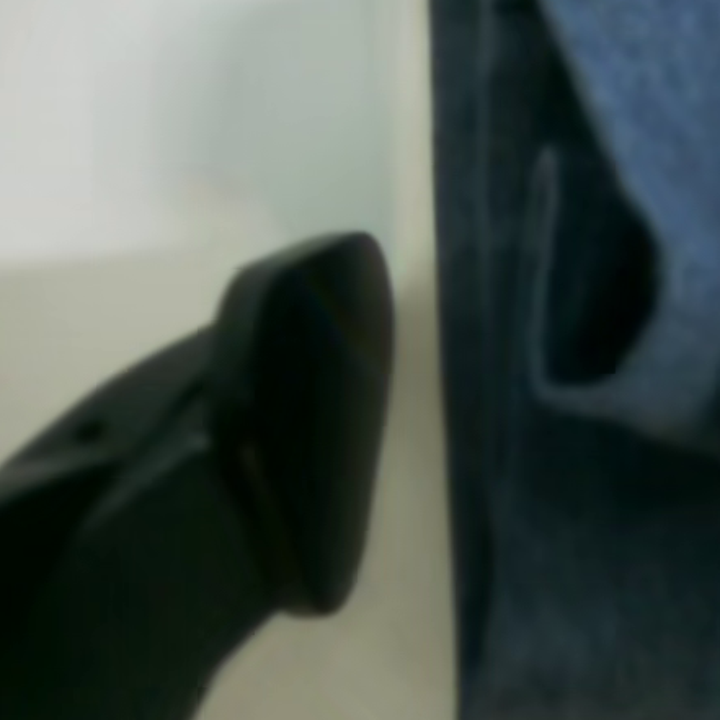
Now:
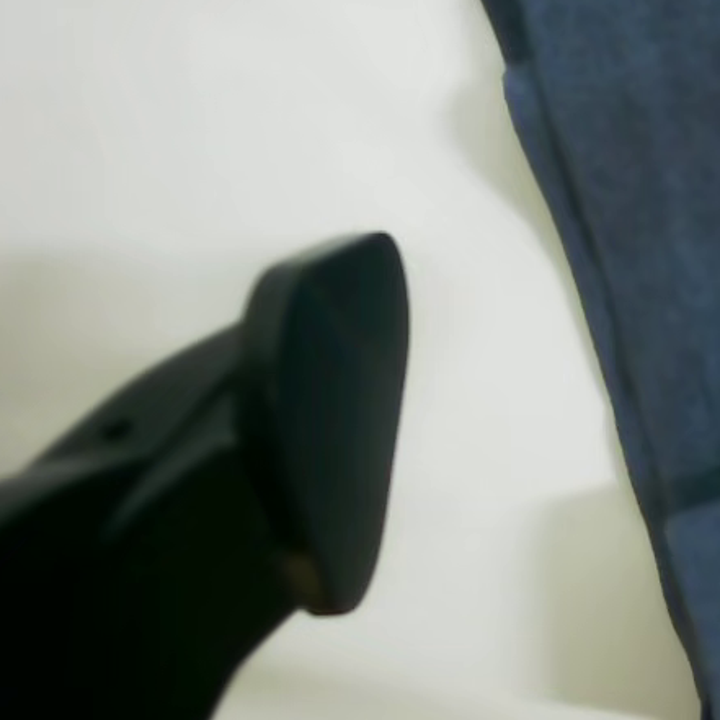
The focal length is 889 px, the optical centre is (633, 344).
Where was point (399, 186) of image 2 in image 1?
out of view
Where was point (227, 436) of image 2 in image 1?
on the gripper
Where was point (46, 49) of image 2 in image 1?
out of view
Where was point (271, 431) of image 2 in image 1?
on the gripper
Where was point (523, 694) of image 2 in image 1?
out of view
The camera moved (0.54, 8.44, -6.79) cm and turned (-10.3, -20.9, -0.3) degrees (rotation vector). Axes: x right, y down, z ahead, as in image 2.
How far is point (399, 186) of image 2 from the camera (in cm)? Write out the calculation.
In image 1: out of view, so can't triangulate
Depth by eye ~ 22.4 cm
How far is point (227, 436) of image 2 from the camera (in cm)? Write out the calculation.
In image 1: it moves with the camera, so can't triangulate
Depth by eye ~ 7.8 cm
